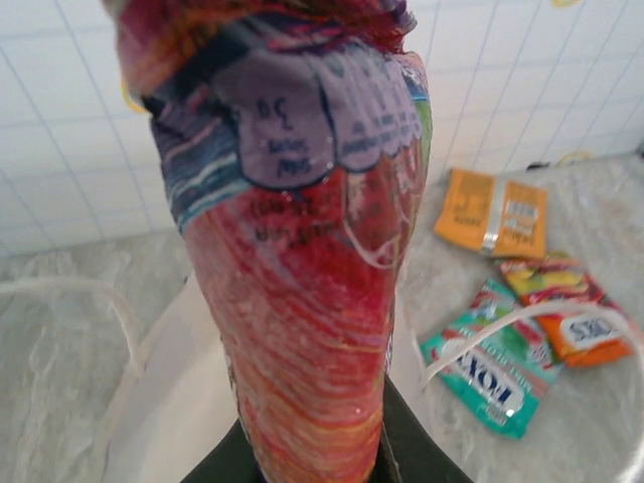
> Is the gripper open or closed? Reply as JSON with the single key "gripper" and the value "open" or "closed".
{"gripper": "closed"}
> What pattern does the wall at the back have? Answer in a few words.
White tiles in a grid
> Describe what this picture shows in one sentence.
A gripper holds a crumpled, mostly red plastic packet up close to the camera, above a grey mottled counter with a white bag-like item with loop handles and a few colourful packets, in front of a white tiled wall.
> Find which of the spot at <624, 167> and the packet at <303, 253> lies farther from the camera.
spot at <624, 167>
